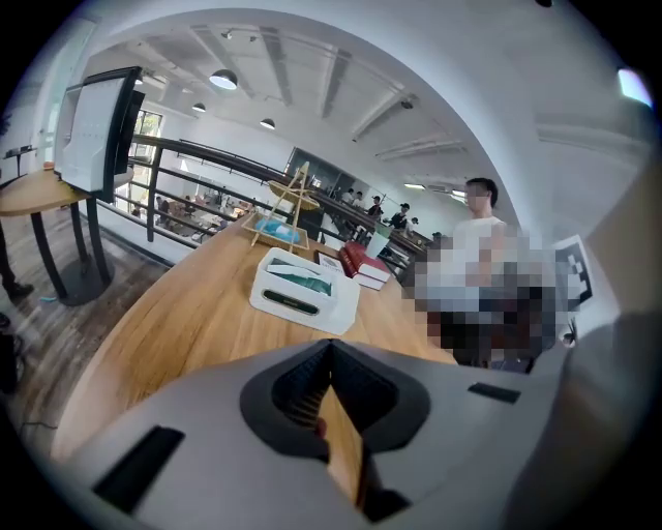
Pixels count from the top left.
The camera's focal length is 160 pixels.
Tell me how far into the scene the black railing at (207,155) sits, measured from the camera. (Unit: m)

0.76 m

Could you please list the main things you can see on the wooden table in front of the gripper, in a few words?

White tissue box, red books, wooden stand with tray

what is distance of the point at (342,212) to the camera
(Unit: m)

1.06 m

I need the actual distance from the point at (410,185) to the black railing at (207,155), not the on-screen one. (Unit: m)

6.43 m

I'd like to know which is nearer the camera: the point at (329,130) or the point at (336,195).

the point at (329,130)

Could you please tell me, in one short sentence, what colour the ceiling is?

The ceiling is white.

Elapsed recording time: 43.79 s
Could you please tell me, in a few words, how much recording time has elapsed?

43.79 s

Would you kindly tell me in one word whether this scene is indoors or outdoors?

Indoors

